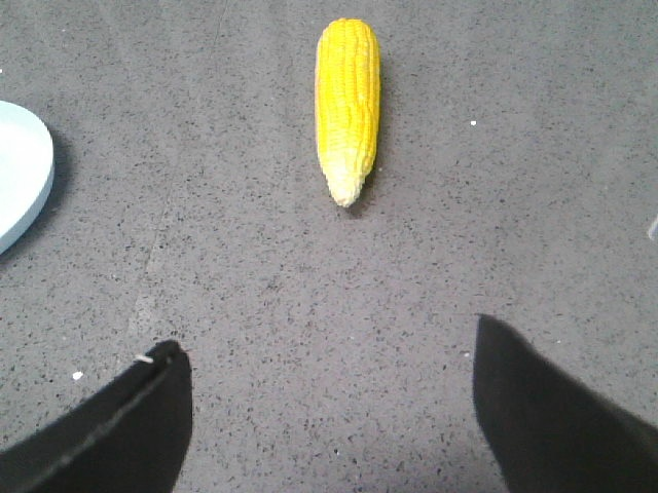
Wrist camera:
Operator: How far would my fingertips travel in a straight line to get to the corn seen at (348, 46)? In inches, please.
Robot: approximately 12.8 inches
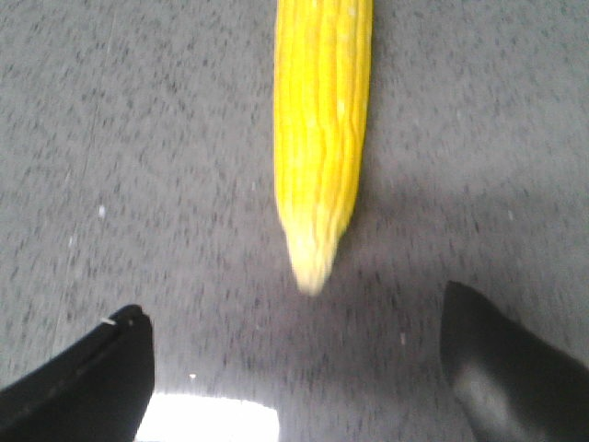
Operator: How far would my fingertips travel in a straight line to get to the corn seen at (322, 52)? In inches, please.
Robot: approximately 5.9 inches
